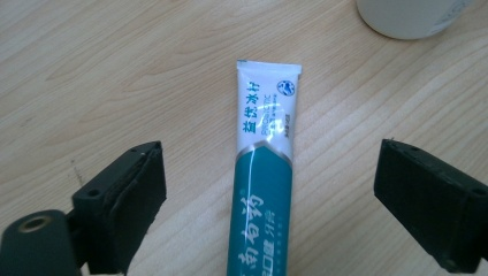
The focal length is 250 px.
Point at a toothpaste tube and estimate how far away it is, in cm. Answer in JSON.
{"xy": [268, 79], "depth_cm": 17.1}
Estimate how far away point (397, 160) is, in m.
0.08
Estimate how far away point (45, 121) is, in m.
0.20
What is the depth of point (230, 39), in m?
0.20
